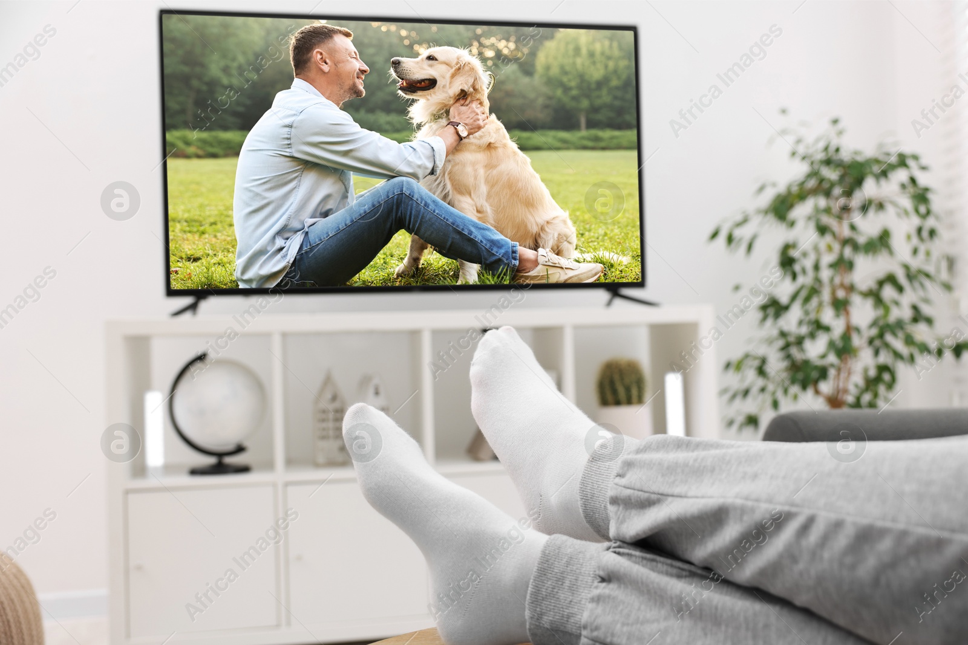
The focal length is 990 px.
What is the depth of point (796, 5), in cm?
298.3
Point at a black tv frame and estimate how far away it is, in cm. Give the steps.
Position in the image: (386, 287)
Edge pixels: (162, 179), (642, 144)
Size in pixels = sqrt((642 - 162)^2 + (179 - 144)^2) = 481 px
Actual size ≈ 117.8 cm
Depth = focal length * actual size / size in pixels = 990 * 117.8 / 481 = 242.5 cm
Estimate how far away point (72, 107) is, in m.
2.599
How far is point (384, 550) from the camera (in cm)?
234.2
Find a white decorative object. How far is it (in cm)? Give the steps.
Position in the image: (329, 424)
Edge pixels: (328, 370), (330, 465)
Size in pixels = sqrt((330 - 328)^2 + (465 - 370)^2) = 95 px
Actual size ≈ 23.5 cm
Depth = focal length * actual size / size in pixels = 990 * 23.5 / 95 = 244.9 cm
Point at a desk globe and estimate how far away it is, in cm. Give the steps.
Position in the image: (216, 410)
Edge pixels: (206, 353), (222, 474)
Size in pixels = sqrt((222 - 206)^2 + (474 - 353)^2) = 122 px
Actual size ≈ 29.0 cm
Depth = focal length * actual size / size in pixels = 990 * 29.0 / 122 = 235.3 cm
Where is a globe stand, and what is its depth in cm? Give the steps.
Position in the image: (204, 451)
Edge pixels: (178, 372), (222, 474)
Size in pixels = sqrt((222 - 178)^2 + (474 - 372)^2) = 111 px
Actual size ≈ 26.6 cm
Depth = focal length * actual size / size in pixels = 990 * 26.6 / 111 = 237.2 cm
